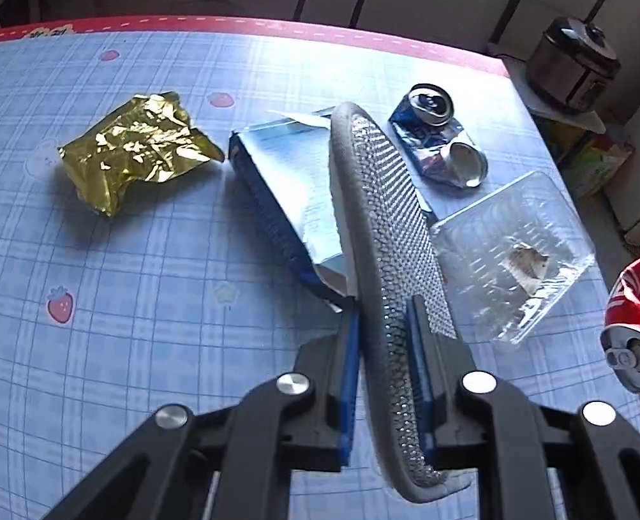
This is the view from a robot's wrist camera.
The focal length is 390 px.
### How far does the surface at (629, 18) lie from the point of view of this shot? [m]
That's 0.95 meters.

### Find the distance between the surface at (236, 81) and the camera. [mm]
Maybe 389 millimeters.

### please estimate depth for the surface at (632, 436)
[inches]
Somewhere near 2 inches.

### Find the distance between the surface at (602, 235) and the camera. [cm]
It's roughly 136 centimeters from the lens.

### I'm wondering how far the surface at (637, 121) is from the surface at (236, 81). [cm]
Estimated: 174 centimeters.

